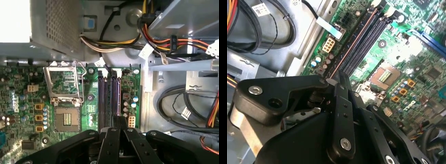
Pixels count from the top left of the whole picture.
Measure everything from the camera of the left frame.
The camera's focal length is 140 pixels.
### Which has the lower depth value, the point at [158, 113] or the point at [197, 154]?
point at [197, 154]

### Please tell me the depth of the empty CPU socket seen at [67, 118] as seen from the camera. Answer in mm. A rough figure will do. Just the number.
222

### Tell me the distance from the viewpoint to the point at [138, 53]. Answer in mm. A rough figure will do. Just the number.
224

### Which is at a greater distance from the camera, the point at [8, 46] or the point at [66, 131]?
point at [66, 131]

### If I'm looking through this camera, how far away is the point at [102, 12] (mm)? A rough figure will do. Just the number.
217

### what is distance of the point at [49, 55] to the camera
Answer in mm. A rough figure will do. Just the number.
131

